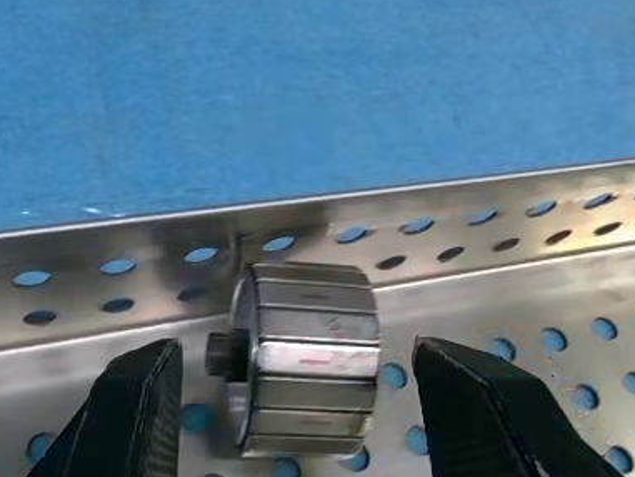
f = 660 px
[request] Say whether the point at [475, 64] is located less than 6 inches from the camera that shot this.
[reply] Nope.
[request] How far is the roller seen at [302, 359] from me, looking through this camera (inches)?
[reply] Approximately 4.1 inches.
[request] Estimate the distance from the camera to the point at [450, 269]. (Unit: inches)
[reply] Approximately 6.2 inches.
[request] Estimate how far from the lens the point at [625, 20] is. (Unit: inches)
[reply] Approximately 9.3 inches.
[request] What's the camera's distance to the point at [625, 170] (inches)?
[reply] Approximately 5.8 inches.
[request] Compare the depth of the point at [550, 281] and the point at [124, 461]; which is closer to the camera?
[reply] The point at [124, 461].
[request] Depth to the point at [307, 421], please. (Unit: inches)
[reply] Approximately 4.4 inches.
